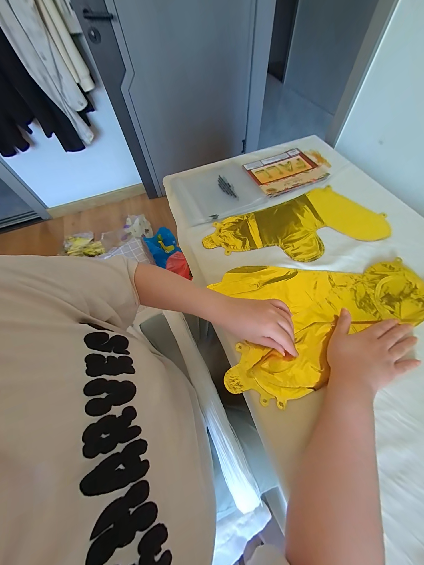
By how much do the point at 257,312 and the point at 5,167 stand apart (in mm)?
1967

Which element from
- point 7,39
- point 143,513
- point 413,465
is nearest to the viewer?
point 143,513

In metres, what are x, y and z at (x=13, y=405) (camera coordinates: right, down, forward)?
(-0.151, 0.094, 0.152)

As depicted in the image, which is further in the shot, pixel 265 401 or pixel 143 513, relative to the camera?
pixel 265 401

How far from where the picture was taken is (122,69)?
117.8 cm

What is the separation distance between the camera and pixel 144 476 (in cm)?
20.2

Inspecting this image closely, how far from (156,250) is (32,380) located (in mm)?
1033

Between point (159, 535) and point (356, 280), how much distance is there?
0.49 meters

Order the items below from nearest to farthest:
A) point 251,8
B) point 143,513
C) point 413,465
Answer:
point 143,513 → point 413,465 → point 251,8

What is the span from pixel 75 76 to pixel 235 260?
1.42 m

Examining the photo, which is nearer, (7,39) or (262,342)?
(262,342)

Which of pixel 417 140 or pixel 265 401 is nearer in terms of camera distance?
pixel 265 401

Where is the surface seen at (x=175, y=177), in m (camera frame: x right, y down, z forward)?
(-0.112, -0.325, 0.618)

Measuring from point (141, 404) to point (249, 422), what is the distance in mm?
360

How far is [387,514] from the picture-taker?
0.26m

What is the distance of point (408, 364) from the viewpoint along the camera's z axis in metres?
0.33

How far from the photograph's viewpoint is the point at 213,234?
50.8 centimetres

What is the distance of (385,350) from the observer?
329 millimetres

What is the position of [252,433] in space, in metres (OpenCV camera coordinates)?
(0.094, 0.351, 0.466)

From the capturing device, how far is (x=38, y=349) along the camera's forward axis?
0.603 feet

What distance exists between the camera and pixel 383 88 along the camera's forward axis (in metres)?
0.90

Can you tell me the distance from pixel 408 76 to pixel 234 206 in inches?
40.95

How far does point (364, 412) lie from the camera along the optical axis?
10.78 inches
